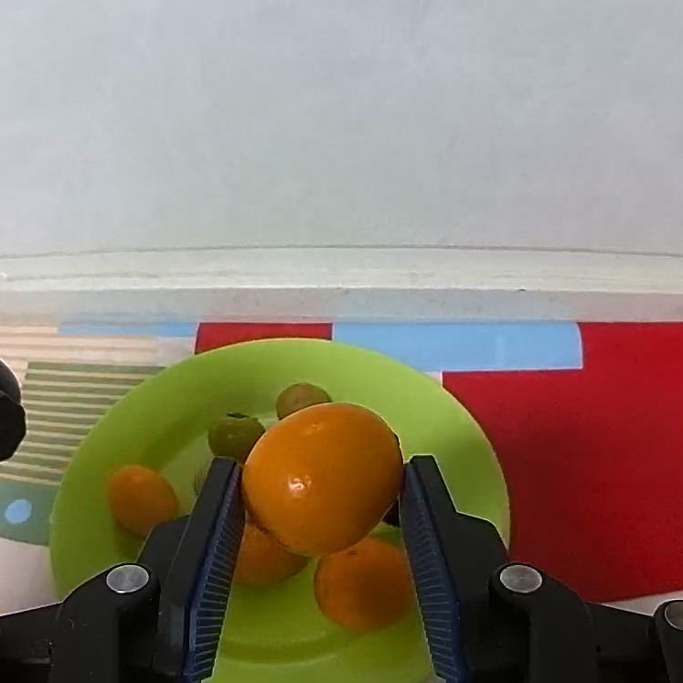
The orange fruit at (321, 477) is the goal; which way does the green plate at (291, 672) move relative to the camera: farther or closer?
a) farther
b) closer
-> b) closer
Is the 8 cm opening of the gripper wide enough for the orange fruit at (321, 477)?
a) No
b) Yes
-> b) Yes
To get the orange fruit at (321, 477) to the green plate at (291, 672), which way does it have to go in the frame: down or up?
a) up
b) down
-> b) down
